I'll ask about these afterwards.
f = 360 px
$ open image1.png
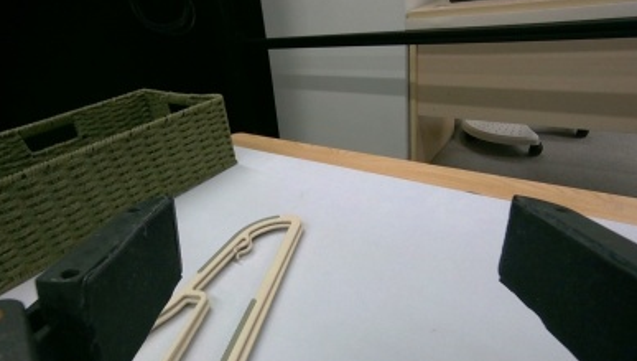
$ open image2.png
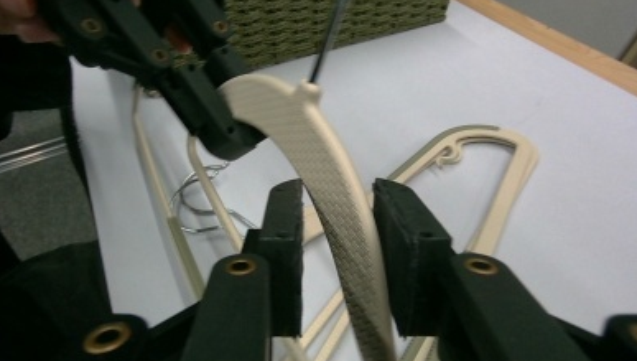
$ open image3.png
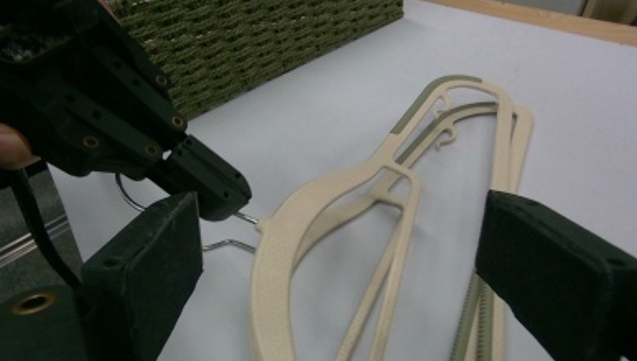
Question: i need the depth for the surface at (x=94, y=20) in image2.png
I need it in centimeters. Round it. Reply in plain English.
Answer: The estimated depth of the surface at (x=94, y=20) in image2.png from the camera is 12 centimeters.

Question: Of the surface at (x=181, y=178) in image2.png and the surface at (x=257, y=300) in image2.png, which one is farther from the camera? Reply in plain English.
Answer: From the camera's viewpoint, the farther of the surface at (x=257, y=300) in image2.png and the surface at (x=181, y=178) in image2.png is the surface at (x=181, y=178) in image2.png.

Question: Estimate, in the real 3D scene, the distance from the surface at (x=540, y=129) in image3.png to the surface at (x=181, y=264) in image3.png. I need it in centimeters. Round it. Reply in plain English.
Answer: Taking depth into account, the surface at (x=540, y=129) in image3.png and the surface at (x=181, y=264) in image3.png are 29 centimeters apart.

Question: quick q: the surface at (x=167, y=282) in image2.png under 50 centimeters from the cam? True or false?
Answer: True

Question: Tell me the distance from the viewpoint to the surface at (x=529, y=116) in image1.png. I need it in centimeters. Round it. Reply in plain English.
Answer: From where the picture was taken, the surface at (x=529, y=116) in image1.png is about 133 centimeters away.

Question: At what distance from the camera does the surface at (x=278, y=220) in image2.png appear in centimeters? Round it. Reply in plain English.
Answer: The distance from the camera to the surface at (x=278, y=220) in image2.png is 8 centimeters.

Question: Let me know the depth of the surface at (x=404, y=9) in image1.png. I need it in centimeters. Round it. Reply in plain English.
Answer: The surface at (x=404, y=9) in image1.png sits 132 centimeters from the camera.

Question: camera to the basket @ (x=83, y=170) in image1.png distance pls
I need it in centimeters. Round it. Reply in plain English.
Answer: Along the camera's viewing axis, the basket @ (x=83, y=170) in image1.png is 43 centimeters out.

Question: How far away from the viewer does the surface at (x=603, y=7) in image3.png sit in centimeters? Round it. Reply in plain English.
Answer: Relative to the camera, the surface at (x=603, y=7) in image3.png sits at a depth of 125 centimeters.

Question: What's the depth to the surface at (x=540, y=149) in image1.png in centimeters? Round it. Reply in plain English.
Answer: The camera's distance to the surface at (x=540, y=149) in image1.png comes out to 176 centimeters.

